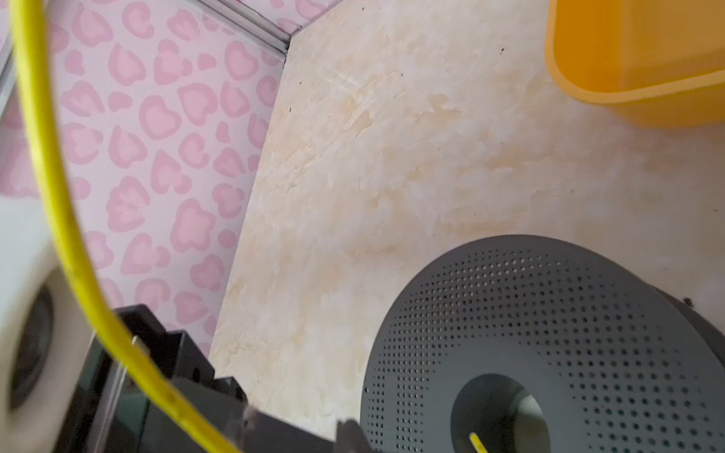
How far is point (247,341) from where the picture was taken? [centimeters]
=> From the lens, point (247,341) is about 58.6 centimeters away.
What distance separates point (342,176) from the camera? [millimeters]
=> Point (342,176) has a depth from the camera of 531 millimeters.
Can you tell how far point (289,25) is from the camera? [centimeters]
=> Along the camera's viewing axis, point (289,25) is 79.8 centimeters out.
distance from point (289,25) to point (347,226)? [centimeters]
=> Point (289,25) and point (347,226) sit about 48.4 centimeters from each other.
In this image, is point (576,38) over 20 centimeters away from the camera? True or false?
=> true
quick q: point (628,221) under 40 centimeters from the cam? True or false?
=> true
